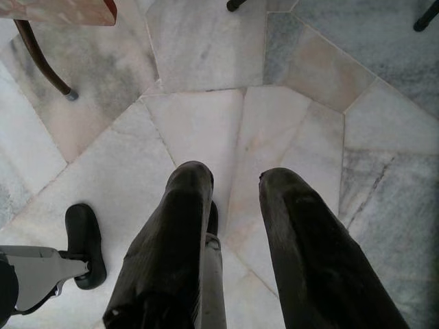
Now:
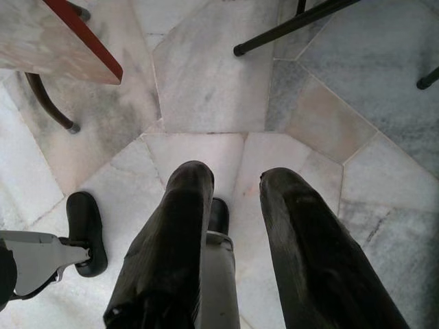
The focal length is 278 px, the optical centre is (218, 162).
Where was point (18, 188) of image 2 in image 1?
[21, 158]
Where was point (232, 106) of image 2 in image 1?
[229, 62]
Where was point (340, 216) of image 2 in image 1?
[345, 165]
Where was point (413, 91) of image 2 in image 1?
[410, 34]
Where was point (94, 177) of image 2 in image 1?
[96, 143]
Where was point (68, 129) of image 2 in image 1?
[67, 96]
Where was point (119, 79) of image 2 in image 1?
[114, 13]
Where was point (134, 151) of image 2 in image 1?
[134, 114]
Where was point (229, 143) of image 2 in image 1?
[228, 99]
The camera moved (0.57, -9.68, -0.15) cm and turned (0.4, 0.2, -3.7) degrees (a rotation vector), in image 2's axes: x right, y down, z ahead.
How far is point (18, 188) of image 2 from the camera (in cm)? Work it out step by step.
Same point in image 1: (21, 158)
Lens distortion: small
Without the rotation = (21, 158) rotated by (-0.4, -0.2, 3.7) degrees = (20, 147)
Disparity in y = 147 - 188 = -41 px
Pixels from centre = 147 - 162 = -15 px
Depth = (focal length * move down - pixels from centre * move ahead) / disparity = (278 * (-9.68) - (-15) * (-0.15)) / (-41) = (-2691.04 - 2.25) / (-41) = -2693.29 / (-41) = 65.7 cm
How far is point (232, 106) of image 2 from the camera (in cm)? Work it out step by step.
Same point in image 1: (229, 62)
Lens distortion: small
Without the rotation = (229, 62) rotated by (-0.4, -0.2, 3.7) degrees = (234, 65)
Disparity in y = 65 - 106 = -41 px
Pixels from centre = 65 - 162 = -97 px
Depth = (focal length * move down - pixels from centre * move ahead) / disparity = (278 * (-9.68) - (-97) * (-0.15)) / (-41) = (-2691.04 - 14.55) / (-41) = -2705.59 / (-41) = 66.0 cm
